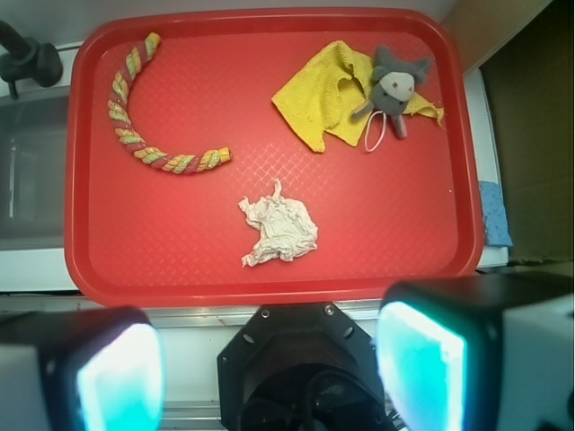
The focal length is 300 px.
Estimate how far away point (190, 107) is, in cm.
30.7
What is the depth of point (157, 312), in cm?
28.7
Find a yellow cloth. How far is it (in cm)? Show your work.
Position in the image: (328, 99)
Opposite edges: (299, 136), (371, 64)
Apparent size = √((371 − 299)² + (136 − 64)²) = 102 px
Actual size ≈ 10.5 cm
Depth = focal length × actual size / apparent size = 300 × 10.5 / 102 = 30.9 cm
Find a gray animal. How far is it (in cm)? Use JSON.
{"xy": [393, 90], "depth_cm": 27.1}
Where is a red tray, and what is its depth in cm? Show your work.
Position in the image: (99, 261)
Opposite edges: (67, 165), (471, 148)
Apparent size = √((471 − 67)² + (165 − 148)²) = 404 px
Actual size ≈ 41.4 cm
Depth = focal length × actual size / apparent size = 300 × 41.4 / 404 = 30.7 cm
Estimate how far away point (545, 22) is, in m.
0.231
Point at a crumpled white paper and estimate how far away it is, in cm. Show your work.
Position in the image: (278, 230)
Opposite edges: (273, 192), (281, 259)
Apparent size = √((281 − 273)² + (259 − 192)²) = 67 px
Actual size ≈ 6.3 cm
Depth = focal length × actual size / apparent size = 300 × 6.3 / 67 = 28.2 cm
